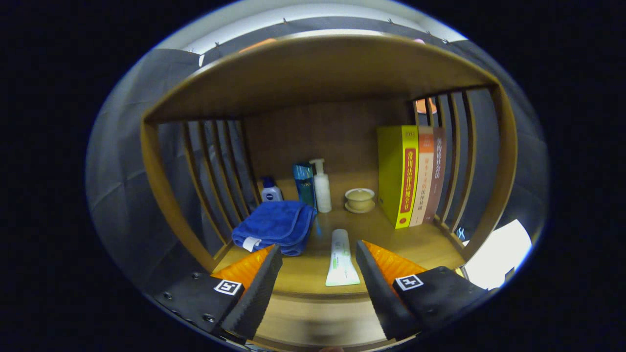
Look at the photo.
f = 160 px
1. If I'm looking through this camera, how far away is the white pump bottle @ <321, 187>, in inches?
21.0 inches.
2. Which lies at the greater depth: the tabletop @ <420, 242> or the saucer @ <360, 199>?
The saucer.
3. Depth of the white label @ <252, 244> from the viewer, in inches?
14.3 inches.
4. How far does the camera sit from the surface at <420, 231>, in inches?
15.9 inches.
5. Can you tell if the surface at <321, 231> is more than 9 inches away from the camera? (yes/no)
Yes.
6. Is the separation between the surface at <367, 121> and the camera under 8 inches? (yes/no)
No.
